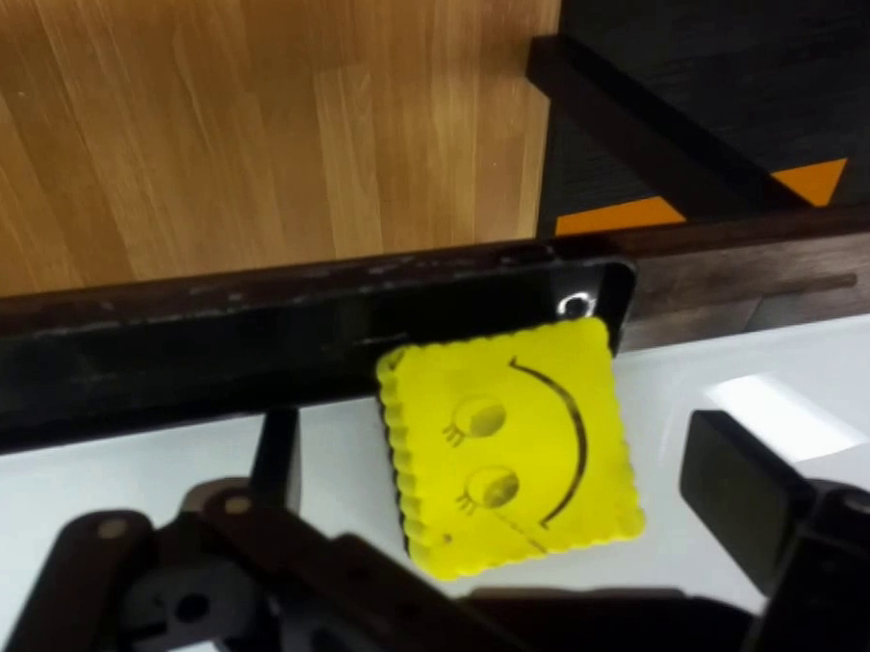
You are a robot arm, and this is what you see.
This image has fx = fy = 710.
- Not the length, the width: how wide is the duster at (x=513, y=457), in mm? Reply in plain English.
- To grasp the duster at (x=513, y=457), the gripper must open about 52 millimeters.
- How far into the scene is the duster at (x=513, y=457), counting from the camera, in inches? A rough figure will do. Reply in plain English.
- The duster at (x=513, y=457) has a depth from the camera of 6 inches.
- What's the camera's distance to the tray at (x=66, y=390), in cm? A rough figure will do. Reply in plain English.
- Along the camera's viewing axis, the tray at (x=66, y=390) is 16 centimeters out.
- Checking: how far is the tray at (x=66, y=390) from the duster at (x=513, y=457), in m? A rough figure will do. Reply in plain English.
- The tray at (x=66, y=390) and the duster at (x=513, y=457) sit about 0.10 meters from each other.
